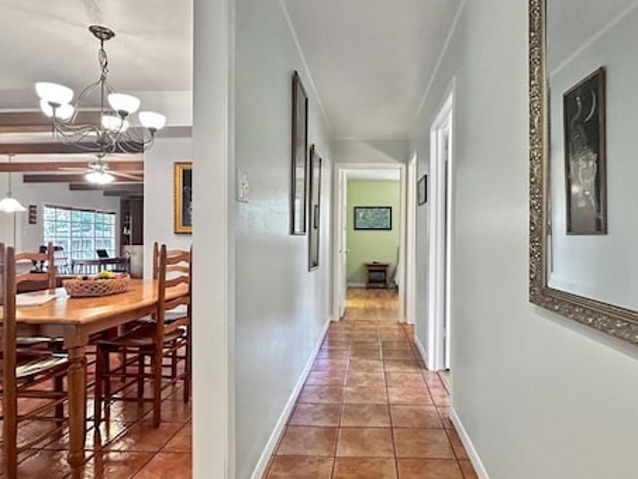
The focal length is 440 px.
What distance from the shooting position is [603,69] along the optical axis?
3.18ft

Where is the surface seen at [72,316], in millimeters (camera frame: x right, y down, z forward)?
(-1136, 361, 2129)

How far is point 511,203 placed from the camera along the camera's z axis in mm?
1574

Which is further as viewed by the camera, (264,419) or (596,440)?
(264,419)

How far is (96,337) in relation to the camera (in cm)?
316

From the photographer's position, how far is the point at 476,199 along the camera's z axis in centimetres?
206

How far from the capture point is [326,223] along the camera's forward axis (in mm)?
5074

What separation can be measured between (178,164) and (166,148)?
22 cm

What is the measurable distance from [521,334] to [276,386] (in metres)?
1.39

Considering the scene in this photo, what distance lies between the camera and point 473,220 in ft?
6.92

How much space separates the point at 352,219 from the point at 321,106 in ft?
18.2

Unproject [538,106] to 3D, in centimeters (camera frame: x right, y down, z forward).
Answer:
(66, -40, 129)

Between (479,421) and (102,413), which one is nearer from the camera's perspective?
(479,421)

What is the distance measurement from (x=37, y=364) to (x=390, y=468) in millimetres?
1807

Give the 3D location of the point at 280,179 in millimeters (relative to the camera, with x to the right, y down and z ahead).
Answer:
(-201, -325, 2465)

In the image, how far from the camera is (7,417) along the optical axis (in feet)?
6.45

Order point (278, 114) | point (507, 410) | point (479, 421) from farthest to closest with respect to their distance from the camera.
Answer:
point (278, 114)
point (479, 421)
point (507, 410)

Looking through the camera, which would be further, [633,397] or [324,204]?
[324,204]

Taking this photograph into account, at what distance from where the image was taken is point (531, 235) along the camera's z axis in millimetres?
1347

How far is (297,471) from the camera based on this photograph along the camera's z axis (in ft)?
6.76

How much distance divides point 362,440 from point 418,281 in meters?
2.17

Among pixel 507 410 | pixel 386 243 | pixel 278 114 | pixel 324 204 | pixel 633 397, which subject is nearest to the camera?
pixel 633 397

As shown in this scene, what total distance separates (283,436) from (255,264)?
111cm
